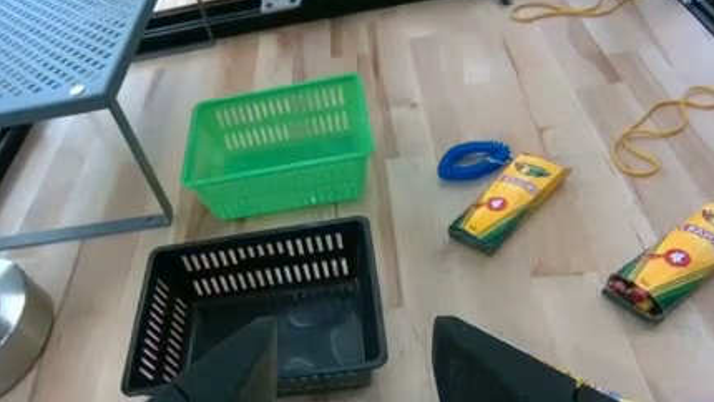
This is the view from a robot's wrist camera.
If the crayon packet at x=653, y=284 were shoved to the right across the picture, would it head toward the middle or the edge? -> the edge
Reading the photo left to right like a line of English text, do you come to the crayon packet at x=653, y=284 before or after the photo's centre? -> after
